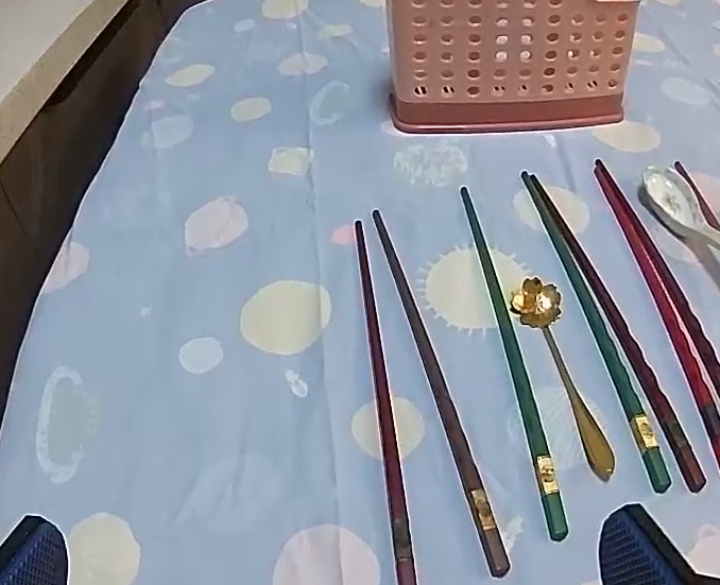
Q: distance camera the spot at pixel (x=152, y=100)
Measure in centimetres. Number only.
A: 54.8
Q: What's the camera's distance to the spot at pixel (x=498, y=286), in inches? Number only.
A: 14.1
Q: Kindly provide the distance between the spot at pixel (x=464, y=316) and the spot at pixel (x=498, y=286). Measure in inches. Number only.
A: 1.1
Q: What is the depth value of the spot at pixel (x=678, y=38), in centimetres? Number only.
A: 59.0
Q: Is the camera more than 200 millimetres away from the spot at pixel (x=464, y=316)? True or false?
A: True
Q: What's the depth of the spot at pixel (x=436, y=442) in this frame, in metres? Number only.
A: 0.295
